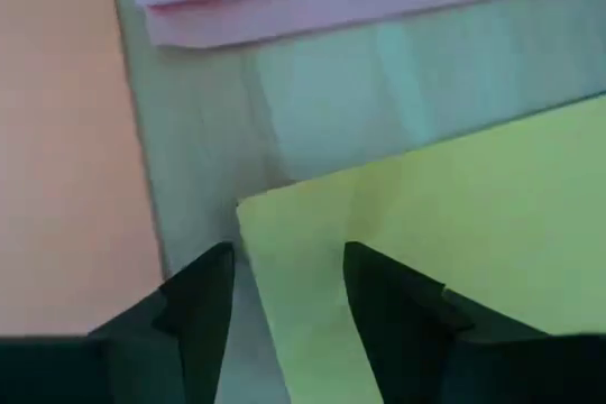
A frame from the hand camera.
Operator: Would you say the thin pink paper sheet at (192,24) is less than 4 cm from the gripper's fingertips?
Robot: No.
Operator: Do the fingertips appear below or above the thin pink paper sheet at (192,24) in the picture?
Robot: Below.
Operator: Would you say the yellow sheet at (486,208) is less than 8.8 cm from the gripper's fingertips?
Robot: Yes.
